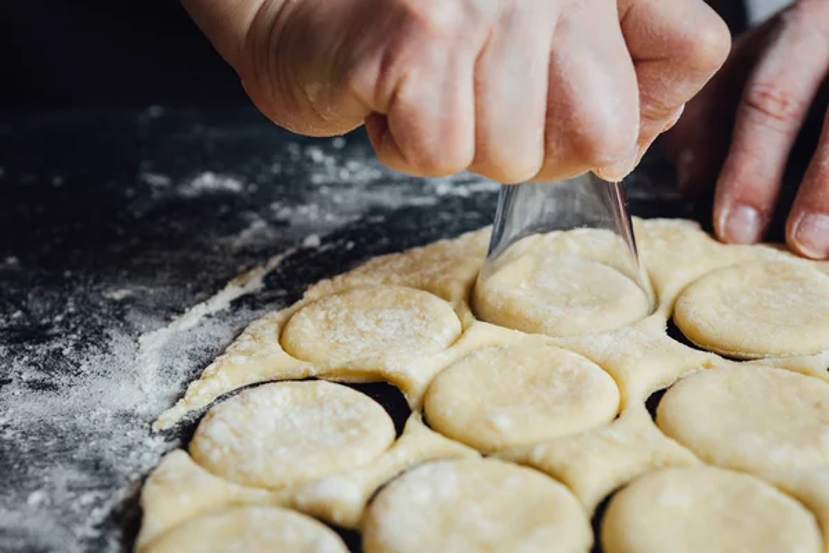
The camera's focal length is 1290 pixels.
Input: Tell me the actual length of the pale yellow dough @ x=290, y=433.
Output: 2.6 in
